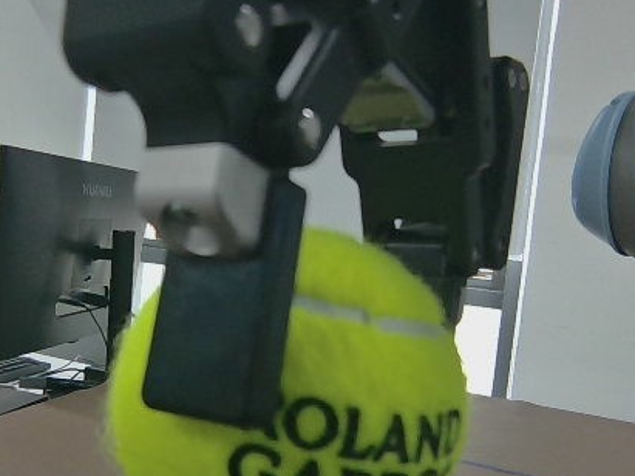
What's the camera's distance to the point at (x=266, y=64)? It's about 4.8 inches away.
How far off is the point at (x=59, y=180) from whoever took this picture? Estimated at 44.7 inches.
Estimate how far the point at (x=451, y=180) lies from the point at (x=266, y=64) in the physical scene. About 3.5 inches.
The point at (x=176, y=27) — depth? Maybe 4.1 inches.
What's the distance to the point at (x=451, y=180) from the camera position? I'd say 7.8 inches.
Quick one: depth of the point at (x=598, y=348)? Looks like 91.0 inches.
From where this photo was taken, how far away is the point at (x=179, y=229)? Close to 4.6 inches.
